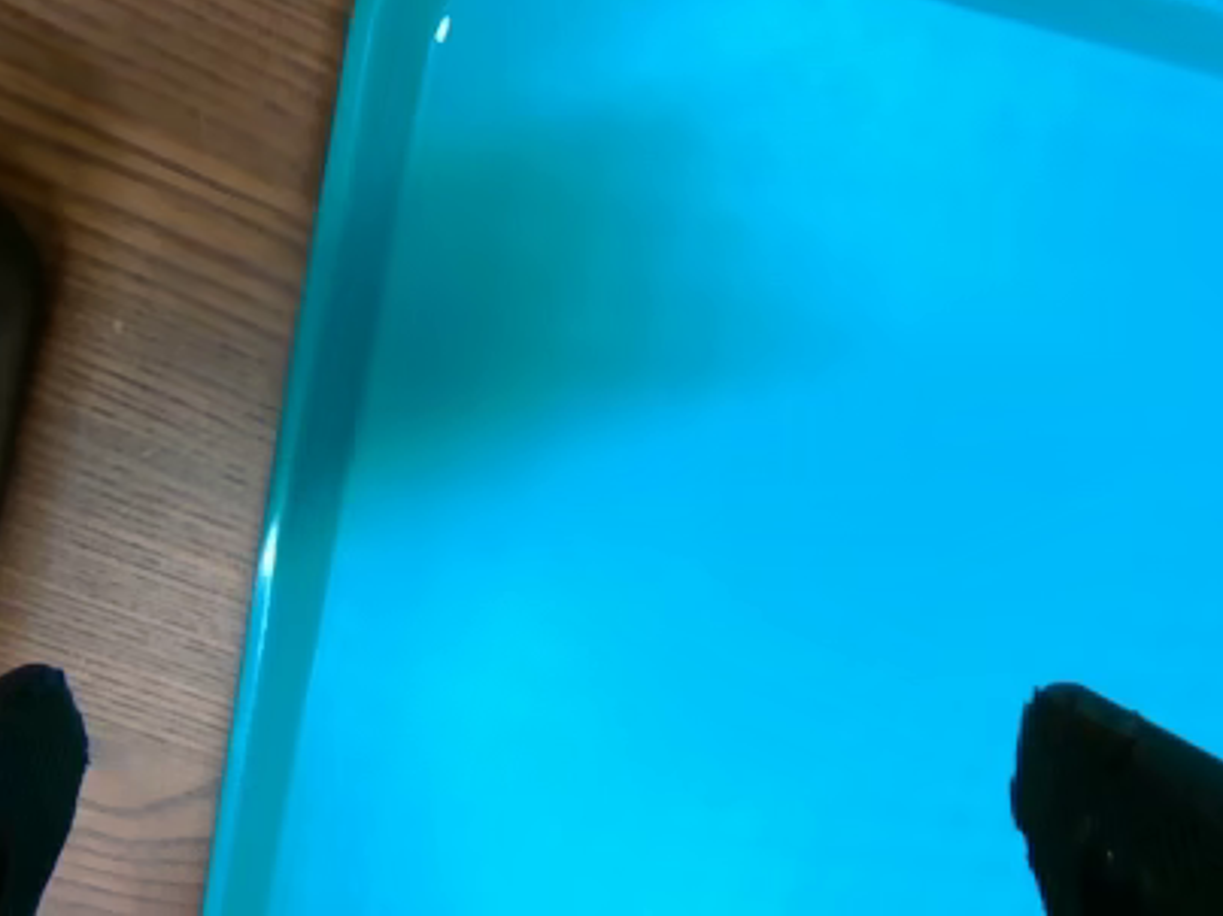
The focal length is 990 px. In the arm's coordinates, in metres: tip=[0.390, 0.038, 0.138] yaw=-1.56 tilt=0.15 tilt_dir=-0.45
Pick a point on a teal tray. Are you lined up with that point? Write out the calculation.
Teal tray: at (902, 356)
Going straight down, the gripper lands at: (509, 324)
Gap right in the image ~ 0.095 m
Gap up in the image ~ -0.008 m
Image right, in the arm's axes = (cos(yaw), sin(yaw)) = (cos(-1.56), sin(-1.56)) = (0.011, -1.000)
Image up, in the arm's axes = (-sin(yaw), cos(yaw)) = (1.000, 0.011)
Move = gap right * image right + gap up * image up = 0.095 * (0.011, -1.000) + (-0.008) * (1.000, 0.011) = (-0.007, -0.095) m
Goal = tip + move = (0.390, 0.038) + (-0.007, -0.095) = (0.383, -0.057) m
Length of the move = sqrt((-0.007)**2 + (-0.095)**2) = 0.095 m
Lined up (within 0.02 m)? 0.095 >= 0.02, so no
